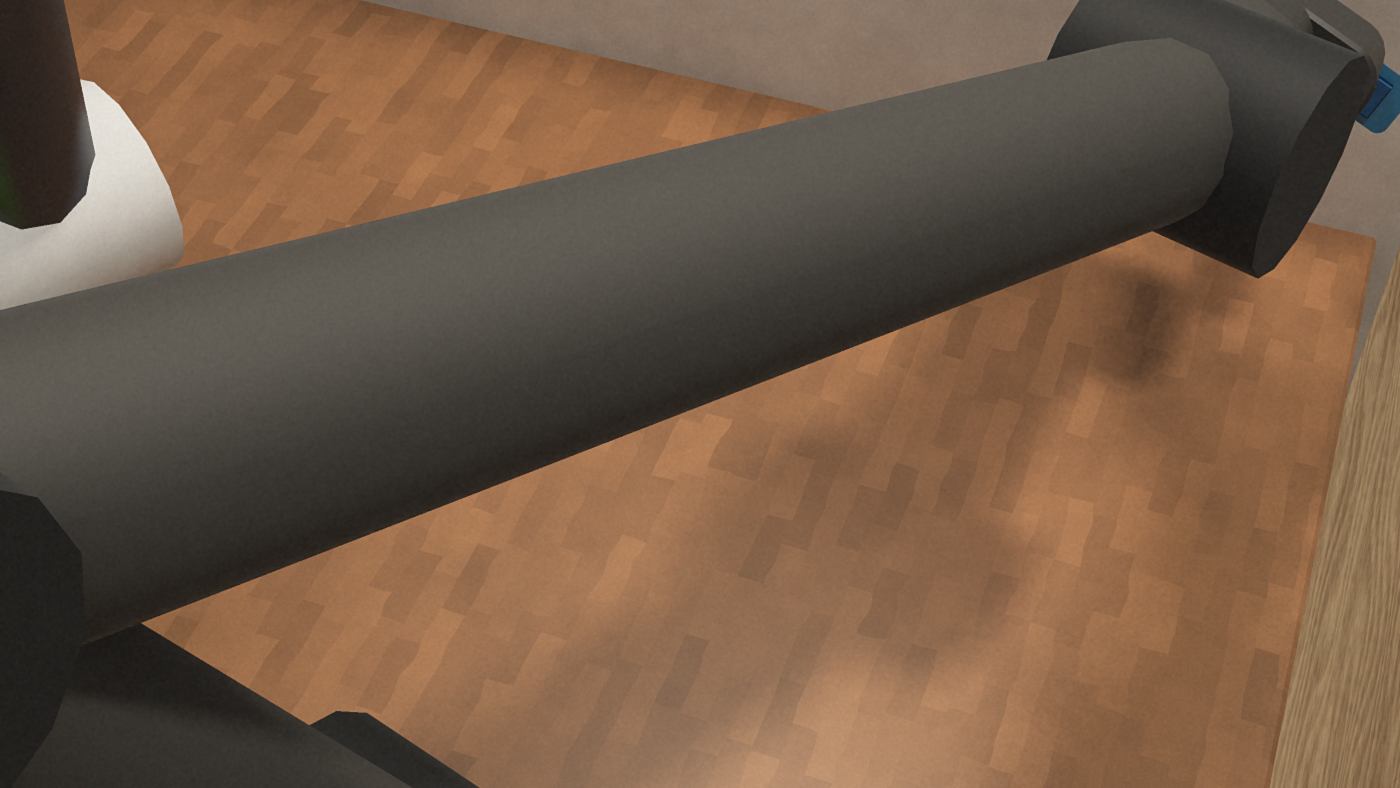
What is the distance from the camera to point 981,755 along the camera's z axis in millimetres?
728

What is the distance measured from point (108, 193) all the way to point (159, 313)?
0.405 m

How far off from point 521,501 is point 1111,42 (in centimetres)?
31.7

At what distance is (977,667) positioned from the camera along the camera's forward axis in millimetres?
755

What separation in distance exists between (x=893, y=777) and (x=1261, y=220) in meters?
0.248

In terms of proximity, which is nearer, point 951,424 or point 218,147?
point 951,424

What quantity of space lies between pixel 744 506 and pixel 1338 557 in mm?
1098

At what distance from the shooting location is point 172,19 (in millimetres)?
1022

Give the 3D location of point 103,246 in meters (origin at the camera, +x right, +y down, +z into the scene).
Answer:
(-0.207, -0.051, 0.712)

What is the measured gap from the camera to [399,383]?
0.348 m

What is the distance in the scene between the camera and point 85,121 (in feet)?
2.275

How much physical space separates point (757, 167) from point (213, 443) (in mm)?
157

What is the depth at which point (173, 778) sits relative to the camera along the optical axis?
1.186ft

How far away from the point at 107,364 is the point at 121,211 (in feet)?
1.373

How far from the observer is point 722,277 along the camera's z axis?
1.353 ft

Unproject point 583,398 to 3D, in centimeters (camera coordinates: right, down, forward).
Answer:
(-2.2, 0.1, 38.5)

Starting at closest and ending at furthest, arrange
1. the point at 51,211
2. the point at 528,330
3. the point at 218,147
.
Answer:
the point at 528,330 < the point at 51,211 < the point at 218,147

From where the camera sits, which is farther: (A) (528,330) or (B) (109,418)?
(A) (528,330)

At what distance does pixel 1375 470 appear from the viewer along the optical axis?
6.016 feet

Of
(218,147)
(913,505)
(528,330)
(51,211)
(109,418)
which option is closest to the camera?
(109,418)

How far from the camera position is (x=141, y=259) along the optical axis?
2.388 feet

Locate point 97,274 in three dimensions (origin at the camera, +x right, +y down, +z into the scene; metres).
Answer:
(-0.210, -0.042, 0.716)
